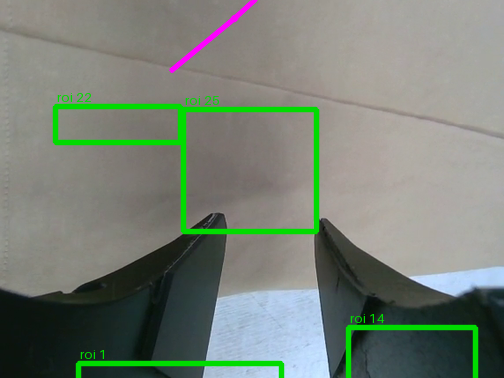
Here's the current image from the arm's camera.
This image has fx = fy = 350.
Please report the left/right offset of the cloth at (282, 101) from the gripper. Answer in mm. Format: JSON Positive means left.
{"left_mm": -5}
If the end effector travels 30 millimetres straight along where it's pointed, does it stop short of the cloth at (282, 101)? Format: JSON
{"estimate": true}
